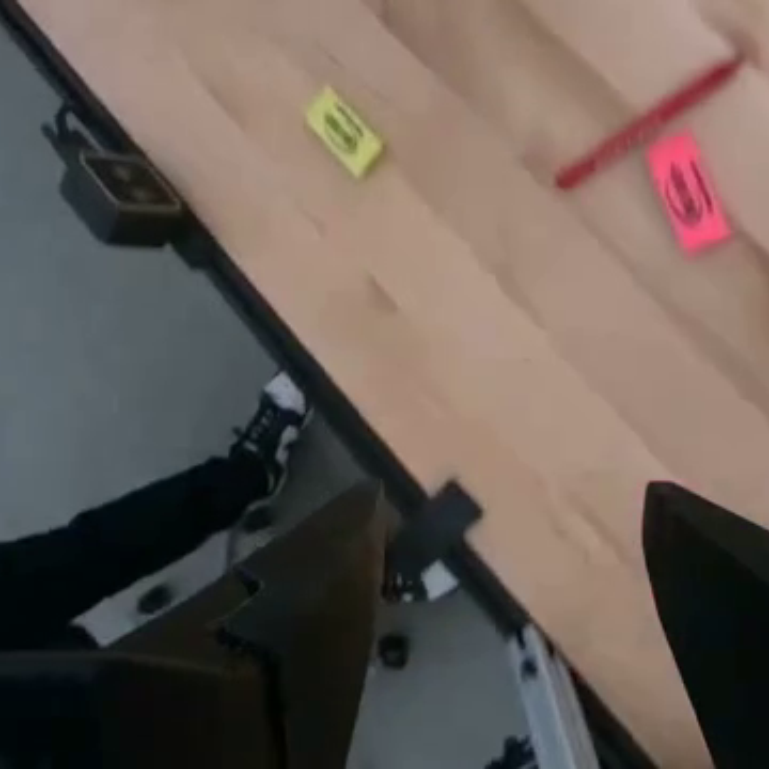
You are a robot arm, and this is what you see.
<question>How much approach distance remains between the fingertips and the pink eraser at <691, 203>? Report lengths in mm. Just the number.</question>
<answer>200</answer>
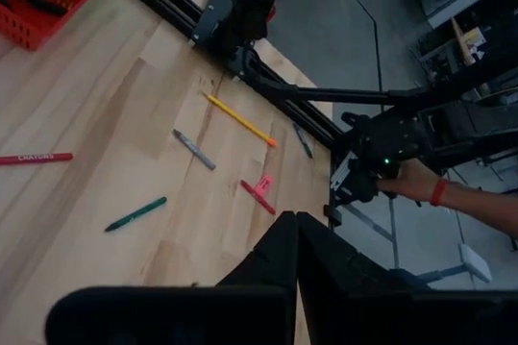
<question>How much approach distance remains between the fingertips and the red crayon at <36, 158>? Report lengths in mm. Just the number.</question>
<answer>232</answer>
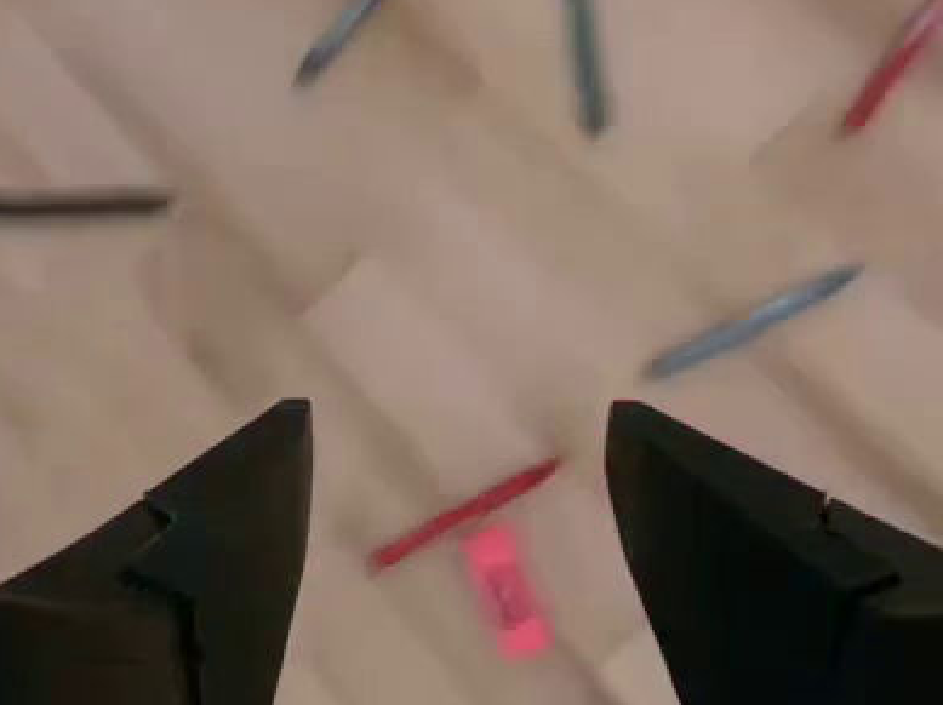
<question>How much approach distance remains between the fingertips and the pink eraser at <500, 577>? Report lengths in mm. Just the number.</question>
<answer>160</answer>
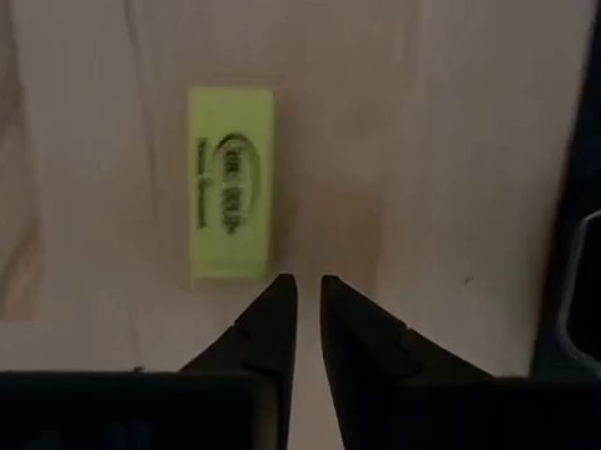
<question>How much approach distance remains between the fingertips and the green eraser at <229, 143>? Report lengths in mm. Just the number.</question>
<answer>9</answer>
